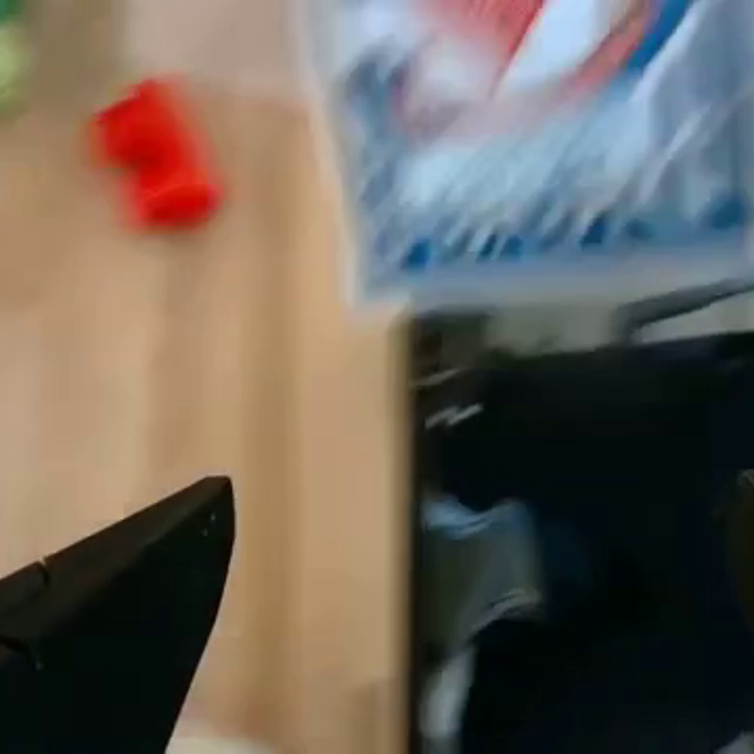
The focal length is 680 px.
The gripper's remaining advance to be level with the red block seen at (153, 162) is 23.7 centimeters.
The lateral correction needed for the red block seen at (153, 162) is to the left.
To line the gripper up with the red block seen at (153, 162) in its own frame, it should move 13.4 centimeters left and 4.4 centimeters up.
